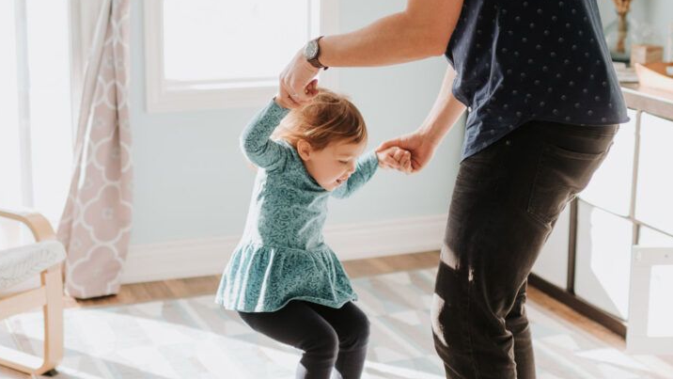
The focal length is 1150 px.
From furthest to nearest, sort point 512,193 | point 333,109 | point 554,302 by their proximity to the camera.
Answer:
point 554,302 > point 333,109 > point 512,193

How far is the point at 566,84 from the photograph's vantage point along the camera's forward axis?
190cm

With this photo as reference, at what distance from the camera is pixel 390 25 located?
6.17 ft

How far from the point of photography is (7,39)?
3794 mm

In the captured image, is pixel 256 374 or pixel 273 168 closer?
pixel 273 168

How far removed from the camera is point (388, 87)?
14.2ft

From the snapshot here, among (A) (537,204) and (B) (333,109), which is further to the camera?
(B) (333,109)

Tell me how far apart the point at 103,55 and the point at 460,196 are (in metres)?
2.07

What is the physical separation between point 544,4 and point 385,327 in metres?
1.90

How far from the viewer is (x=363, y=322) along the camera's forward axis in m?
2.60

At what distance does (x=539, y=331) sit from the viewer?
3.57 m

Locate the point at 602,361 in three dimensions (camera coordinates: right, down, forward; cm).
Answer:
(77, 50, 335)

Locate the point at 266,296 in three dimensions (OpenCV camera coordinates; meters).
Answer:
(-0.15, 0.23, 2.51)

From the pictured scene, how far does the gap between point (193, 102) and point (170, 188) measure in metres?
0.32

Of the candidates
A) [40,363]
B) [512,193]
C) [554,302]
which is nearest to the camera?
[512,193]

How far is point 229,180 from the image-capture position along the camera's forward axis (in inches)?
162

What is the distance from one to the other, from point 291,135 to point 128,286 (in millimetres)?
1681

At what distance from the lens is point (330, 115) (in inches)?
97.4

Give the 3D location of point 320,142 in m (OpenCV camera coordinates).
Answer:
(-0.03, -0.10, 2.48)

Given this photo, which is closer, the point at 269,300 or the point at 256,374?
the point at 269,300

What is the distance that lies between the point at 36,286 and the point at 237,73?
1094 mm

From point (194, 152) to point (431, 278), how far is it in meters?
0.96

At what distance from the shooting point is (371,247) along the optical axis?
173 inches
